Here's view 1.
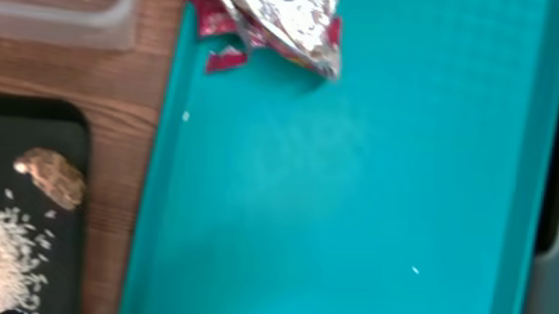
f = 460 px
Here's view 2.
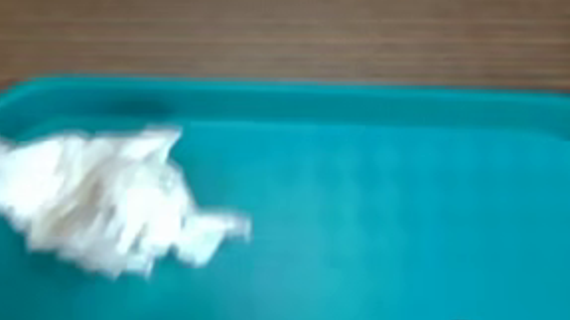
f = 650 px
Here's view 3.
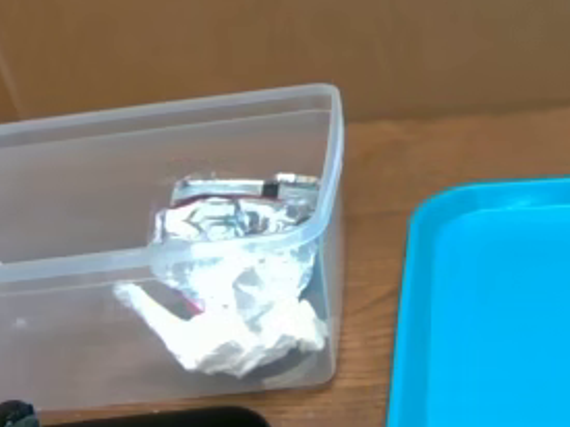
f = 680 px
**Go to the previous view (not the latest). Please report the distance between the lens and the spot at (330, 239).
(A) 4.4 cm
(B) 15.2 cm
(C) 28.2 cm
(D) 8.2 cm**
(C) 28.2 cm

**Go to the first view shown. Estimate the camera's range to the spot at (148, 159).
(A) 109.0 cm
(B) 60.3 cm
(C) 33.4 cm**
(C) 33.4 cm

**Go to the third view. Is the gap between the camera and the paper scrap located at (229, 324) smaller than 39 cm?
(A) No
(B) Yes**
(B) Yes

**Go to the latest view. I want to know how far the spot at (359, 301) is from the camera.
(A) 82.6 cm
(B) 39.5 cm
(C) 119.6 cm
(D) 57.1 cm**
(B) 39.5 cm

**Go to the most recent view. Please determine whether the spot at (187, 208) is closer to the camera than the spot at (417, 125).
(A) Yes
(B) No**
(A) Yes

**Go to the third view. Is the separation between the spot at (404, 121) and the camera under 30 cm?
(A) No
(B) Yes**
(A) No

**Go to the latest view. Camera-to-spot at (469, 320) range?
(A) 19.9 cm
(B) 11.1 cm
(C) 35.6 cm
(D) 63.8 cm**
(C) 35.6 cm

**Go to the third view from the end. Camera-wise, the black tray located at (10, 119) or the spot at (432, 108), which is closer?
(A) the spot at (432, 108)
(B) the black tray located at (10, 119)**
(B) the black tray located at (10, 119)

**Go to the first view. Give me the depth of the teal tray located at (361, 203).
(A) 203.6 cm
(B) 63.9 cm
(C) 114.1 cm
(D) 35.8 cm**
(D) 35.8 cm

